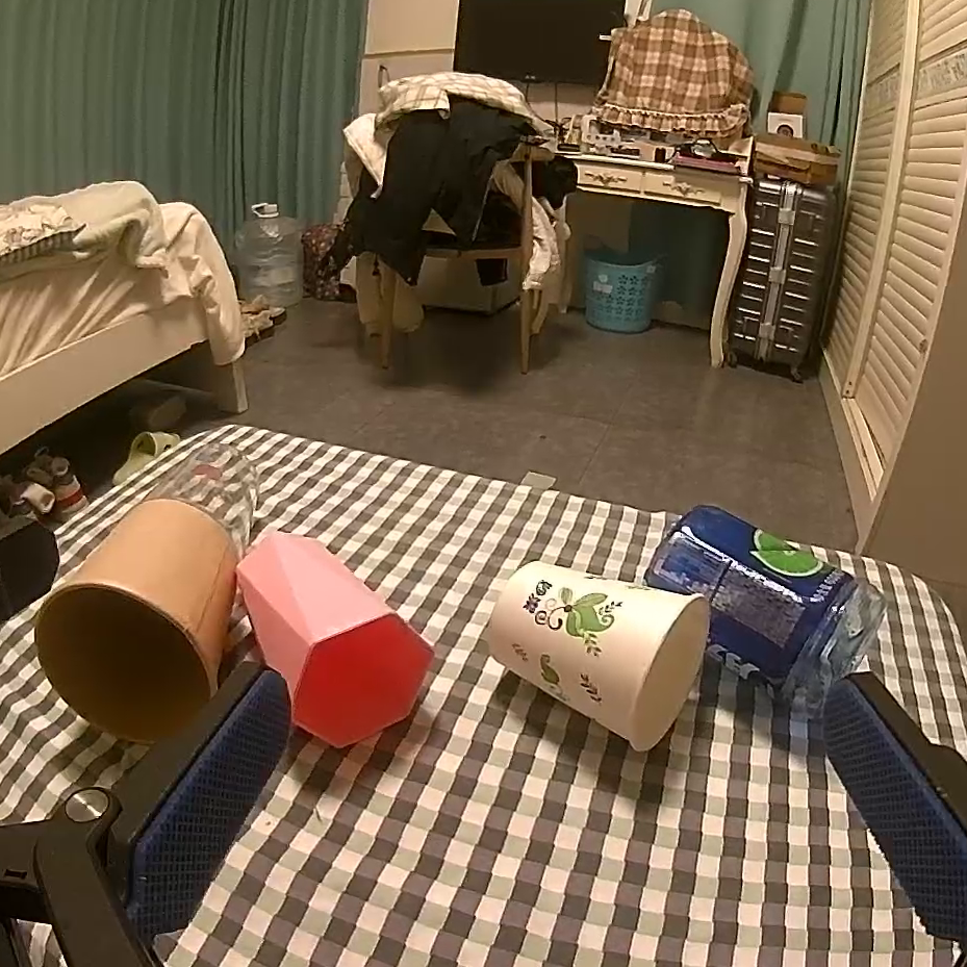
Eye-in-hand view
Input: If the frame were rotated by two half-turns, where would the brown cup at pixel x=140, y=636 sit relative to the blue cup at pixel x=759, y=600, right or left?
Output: left
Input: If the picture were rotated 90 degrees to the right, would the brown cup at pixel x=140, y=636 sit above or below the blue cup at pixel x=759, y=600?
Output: above
